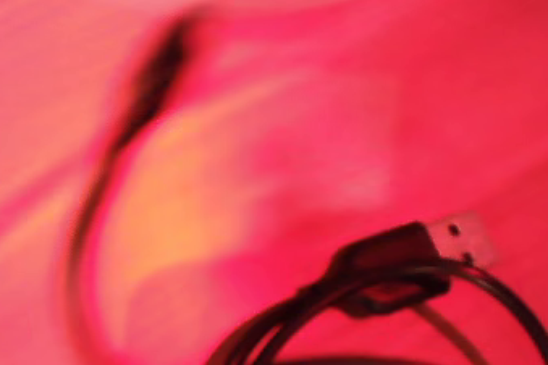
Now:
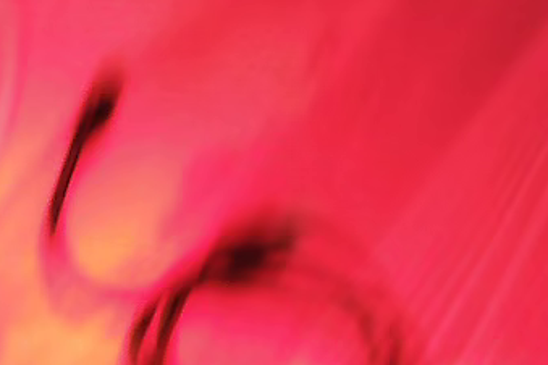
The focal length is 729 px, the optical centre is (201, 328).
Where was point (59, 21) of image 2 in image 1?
out of view
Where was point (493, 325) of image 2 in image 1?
out of view
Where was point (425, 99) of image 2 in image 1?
out of view
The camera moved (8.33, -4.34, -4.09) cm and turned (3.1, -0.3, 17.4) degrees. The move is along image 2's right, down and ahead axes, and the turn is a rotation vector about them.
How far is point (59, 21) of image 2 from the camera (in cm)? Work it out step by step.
Match in image 1: out of view, so can't triangulate
Depth by eye ≈ 21.6 cm
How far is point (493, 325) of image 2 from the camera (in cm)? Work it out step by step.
Match in image 1: out of view, so can't triangulate
Depth by eye ≈ 24.0 cm
